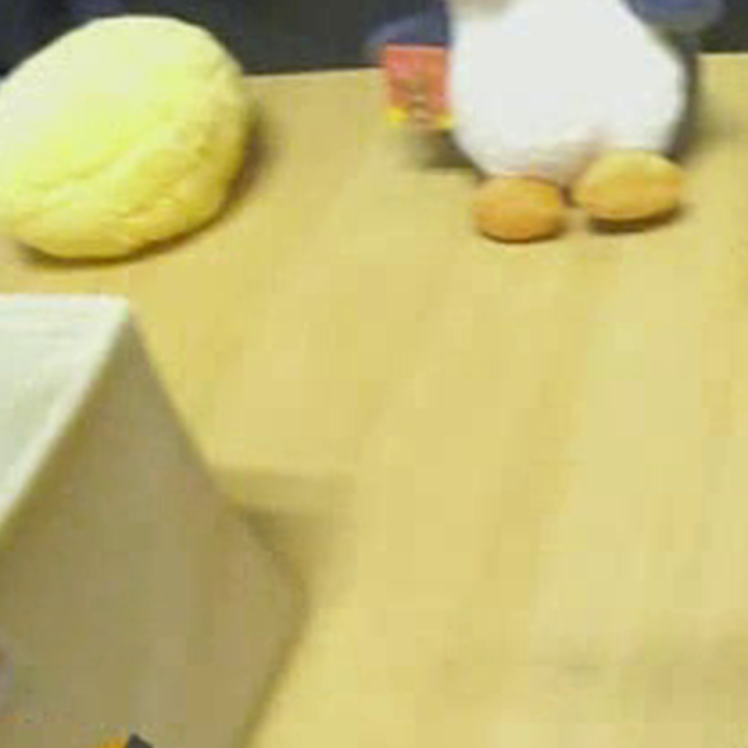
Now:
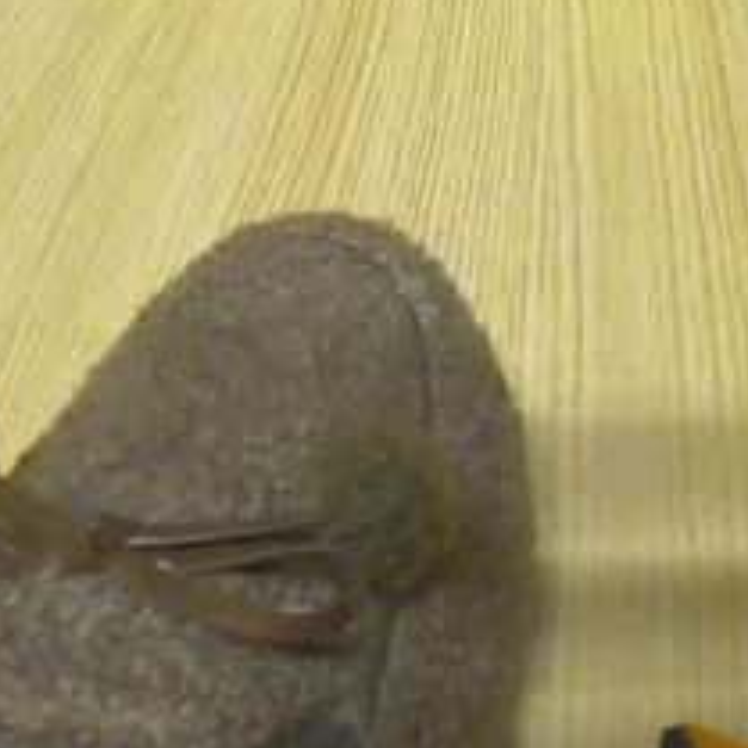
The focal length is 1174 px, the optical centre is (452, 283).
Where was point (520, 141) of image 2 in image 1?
out of view
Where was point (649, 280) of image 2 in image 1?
out of view
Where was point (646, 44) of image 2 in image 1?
out of view
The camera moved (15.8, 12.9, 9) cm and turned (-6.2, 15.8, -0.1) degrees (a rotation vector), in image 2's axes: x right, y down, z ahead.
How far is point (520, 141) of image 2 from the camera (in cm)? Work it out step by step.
Same point in image 1: out of view, so can't triangulate
Estimated depth ≈ 31.7 cm
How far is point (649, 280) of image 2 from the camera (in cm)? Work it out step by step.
Same point in image 1: out of view, so can't triangulate
Estimated depth ≈ 27.9 cm
